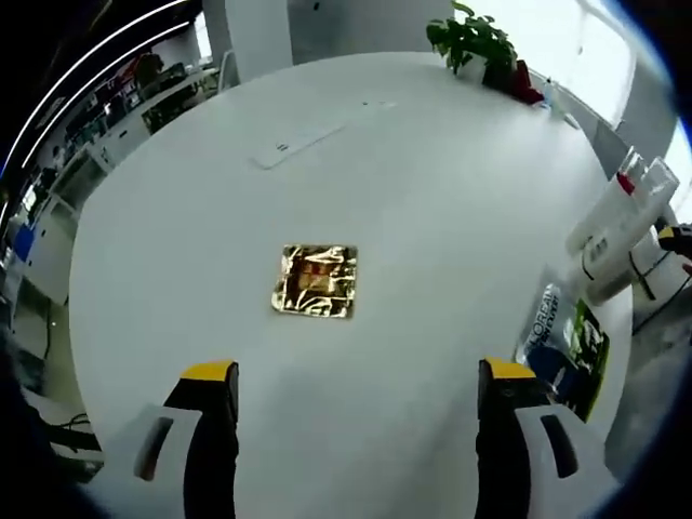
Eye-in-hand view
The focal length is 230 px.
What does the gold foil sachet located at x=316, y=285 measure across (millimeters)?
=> 61 millimeters
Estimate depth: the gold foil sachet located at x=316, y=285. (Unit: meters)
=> 0.179 meters
